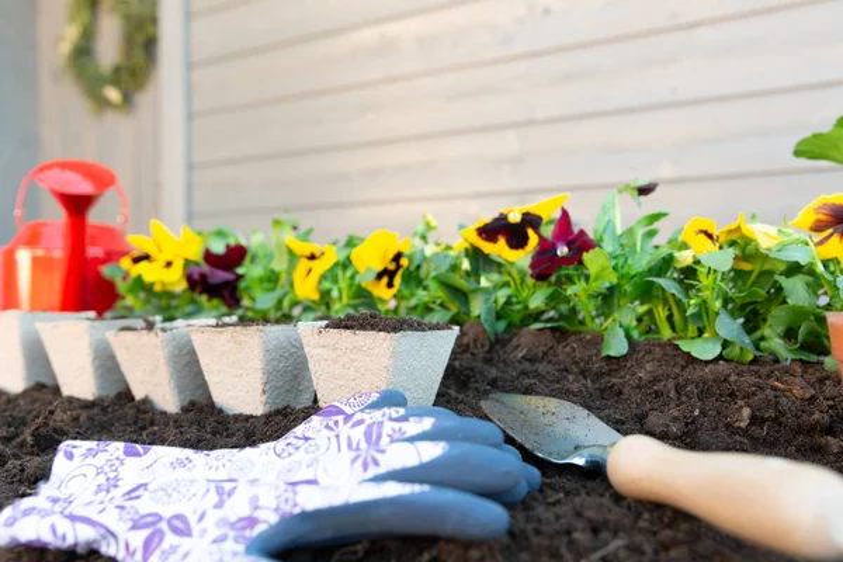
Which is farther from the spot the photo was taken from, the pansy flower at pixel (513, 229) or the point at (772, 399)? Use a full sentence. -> Of the pansy flower at pixel (513, 229) and the point at (772, 399), the one with the larger depth is the pansy flower at pixel (513, 229).
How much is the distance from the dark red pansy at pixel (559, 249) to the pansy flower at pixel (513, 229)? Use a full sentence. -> In the real scene, the dark red pansy at pixel (559, 249) and the pansy flower at pixel (513, 229) are separated by 4.1 cm, point to point.
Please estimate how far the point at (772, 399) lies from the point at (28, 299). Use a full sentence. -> The point at (28, 299) lies at a distance from the point at (772, 399) of about 54.6 cm.
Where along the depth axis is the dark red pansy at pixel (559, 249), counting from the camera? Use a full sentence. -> The dark red pansy at pixel (559, 249) sits 67.2 cm from the camera.
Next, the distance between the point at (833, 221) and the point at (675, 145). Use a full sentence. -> The straight-line distance between the point at (833, 221) and the point at (675, 145) is 35.0 cm.
